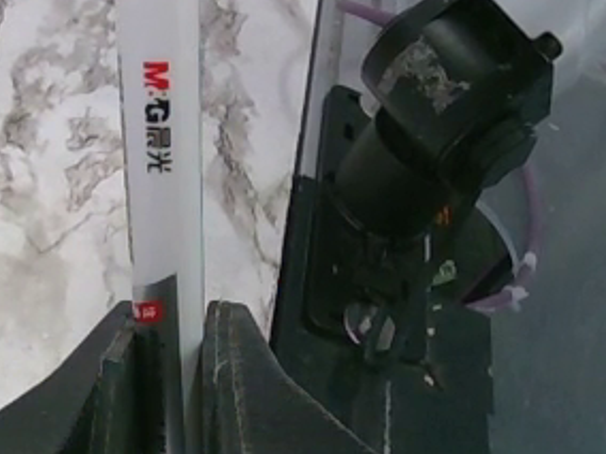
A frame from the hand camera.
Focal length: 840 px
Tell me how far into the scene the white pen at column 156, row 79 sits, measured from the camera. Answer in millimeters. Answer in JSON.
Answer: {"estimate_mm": 96}
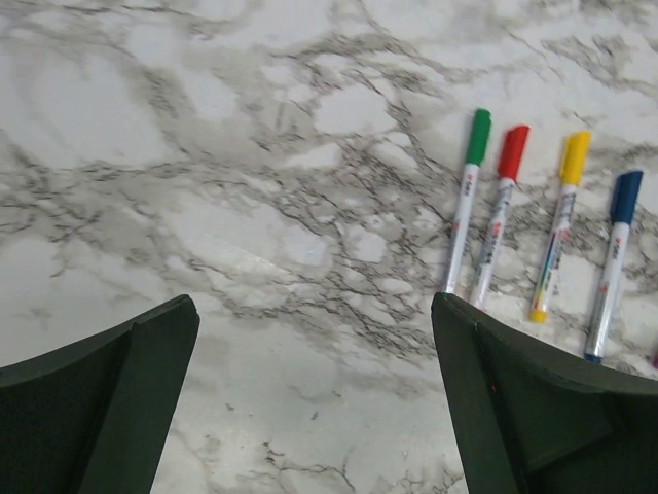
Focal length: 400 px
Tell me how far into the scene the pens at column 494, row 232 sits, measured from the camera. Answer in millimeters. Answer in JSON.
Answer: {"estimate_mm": 273}
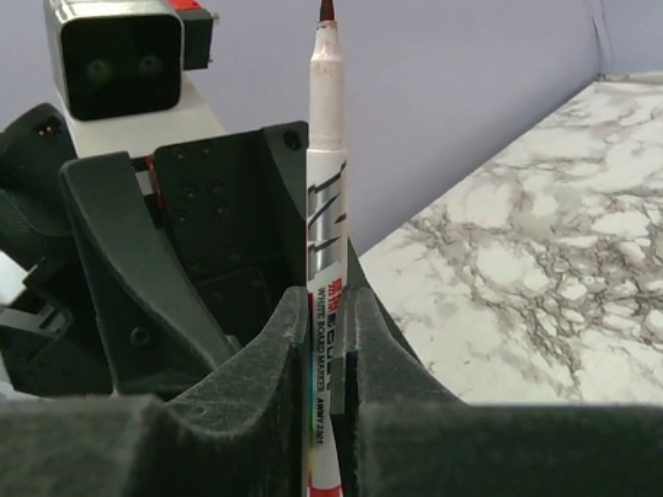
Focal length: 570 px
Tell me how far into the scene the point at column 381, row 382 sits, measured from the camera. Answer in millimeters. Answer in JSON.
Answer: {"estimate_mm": 85}
